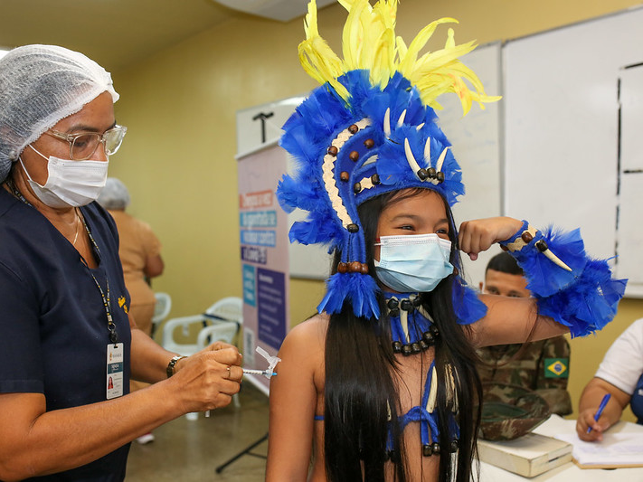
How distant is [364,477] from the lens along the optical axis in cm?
125

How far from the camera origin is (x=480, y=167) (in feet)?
11.2

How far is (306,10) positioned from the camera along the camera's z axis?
171 inches

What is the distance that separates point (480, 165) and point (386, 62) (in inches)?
88.1

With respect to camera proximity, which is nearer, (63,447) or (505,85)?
(63,447)

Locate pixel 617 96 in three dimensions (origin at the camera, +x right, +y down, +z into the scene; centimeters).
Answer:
(154, -75, 283)

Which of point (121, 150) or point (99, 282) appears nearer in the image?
point (99, 282)

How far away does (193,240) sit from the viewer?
613 centimetres

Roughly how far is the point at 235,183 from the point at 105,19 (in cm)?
206

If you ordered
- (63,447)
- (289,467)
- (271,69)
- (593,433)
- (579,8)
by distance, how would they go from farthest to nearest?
1. (271,69)
2. (579,8)
3. (593,433)
4. (289,467)
5. (63,447)

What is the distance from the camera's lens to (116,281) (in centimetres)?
139

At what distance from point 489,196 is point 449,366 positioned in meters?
2.24

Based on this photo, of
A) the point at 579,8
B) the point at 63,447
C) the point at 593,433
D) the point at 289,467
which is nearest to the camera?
the point at 63,447

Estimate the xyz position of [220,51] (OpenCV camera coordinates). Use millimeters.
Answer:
(-1045, -1959, 5521)

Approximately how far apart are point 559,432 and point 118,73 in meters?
6.98

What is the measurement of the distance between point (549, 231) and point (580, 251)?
0.30 ft

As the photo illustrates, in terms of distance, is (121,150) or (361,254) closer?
(361,254)

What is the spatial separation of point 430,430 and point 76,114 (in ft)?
3.56

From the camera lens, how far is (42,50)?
3.75ft

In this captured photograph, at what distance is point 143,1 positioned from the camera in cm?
486

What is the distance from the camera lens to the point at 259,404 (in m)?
5.00

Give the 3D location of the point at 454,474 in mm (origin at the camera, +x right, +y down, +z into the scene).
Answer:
(324, 570, 1319)

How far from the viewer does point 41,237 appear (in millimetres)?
1132
